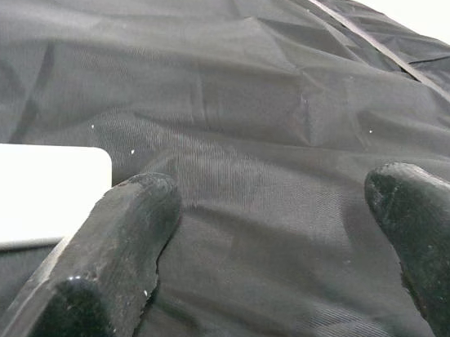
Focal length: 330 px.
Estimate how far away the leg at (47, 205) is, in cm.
9.7
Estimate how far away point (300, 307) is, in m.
0.092
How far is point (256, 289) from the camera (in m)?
0.094
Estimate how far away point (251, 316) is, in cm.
8.8
